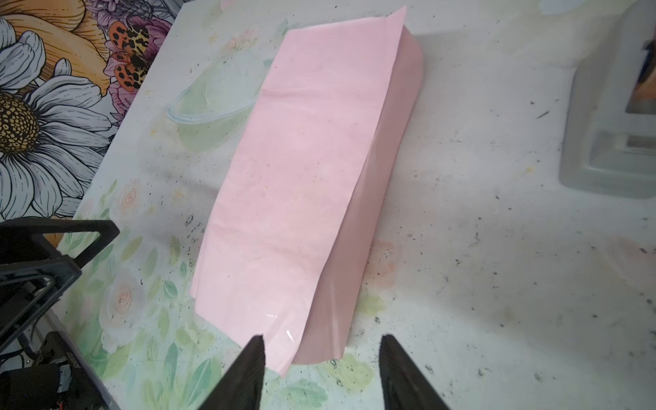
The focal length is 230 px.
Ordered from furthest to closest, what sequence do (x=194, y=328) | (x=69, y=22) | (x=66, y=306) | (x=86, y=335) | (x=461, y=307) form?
1. (x=69, y=22)
2. (x=66, y=306)
3. (x=86, y=335)
4. (x=194, y=328)
5. (x=461, y=307)

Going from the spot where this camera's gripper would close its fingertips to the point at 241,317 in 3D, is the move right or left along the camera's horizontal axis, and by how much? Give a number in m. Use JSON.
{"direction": "left", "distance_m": 0.058}

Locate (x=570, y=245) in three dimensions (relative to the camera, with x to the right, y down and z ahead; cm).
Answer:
(18.7, 1.9, 17.2)

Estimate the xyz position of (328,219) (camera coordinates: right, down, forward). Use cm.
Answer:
(0.5, 0.2, 16.5)

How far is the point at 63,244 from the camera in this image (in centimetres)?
48.8

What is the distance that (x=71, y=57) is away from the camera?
492 mm

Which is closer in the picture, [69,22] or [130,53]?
[69,22]

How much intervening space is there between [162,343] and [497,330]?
37.5cm

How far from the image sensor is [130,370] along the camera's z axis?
313 mm

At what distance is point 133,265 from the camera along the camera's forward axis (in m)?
0.373

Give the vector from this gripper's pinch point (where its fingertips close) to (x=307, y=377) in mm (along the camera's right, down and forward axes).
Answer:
(-13, 93, 125)

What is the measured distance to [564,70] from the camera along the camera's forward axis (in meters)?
0.205

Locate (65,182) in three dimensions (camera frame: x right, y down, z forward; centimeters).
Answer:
(-58.7, -7.6, 52.3)

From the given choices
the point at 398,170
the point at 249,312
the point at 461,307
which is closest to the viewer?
the point at 249,312

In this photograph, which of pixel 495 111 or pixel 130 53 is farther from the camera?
pixel 130 53

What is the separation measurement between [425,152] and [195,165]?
348 millimetres

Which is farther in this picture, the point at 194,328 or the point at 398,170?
the point at 194,328

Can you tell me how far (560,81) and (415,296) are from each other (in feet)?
0.723

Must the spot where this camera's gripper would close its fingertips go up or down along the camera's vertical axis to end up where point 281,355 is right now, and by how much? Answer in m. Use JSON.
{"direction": "down", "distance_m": 0.032}

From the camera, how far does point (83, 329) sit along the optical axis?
0.379 metres

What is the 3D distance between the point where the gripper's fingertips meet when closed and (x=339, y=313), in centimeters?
8.6

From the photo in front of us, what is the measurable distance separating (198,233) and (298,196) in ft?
0.732

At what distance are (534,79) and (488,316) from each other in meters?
0.207

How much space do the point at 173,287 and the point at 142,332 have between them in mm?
73

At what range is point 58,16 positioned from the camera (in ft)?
1.528

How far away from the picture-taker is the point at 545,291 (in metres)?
0.170

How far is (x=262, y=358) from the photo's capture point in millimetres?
88
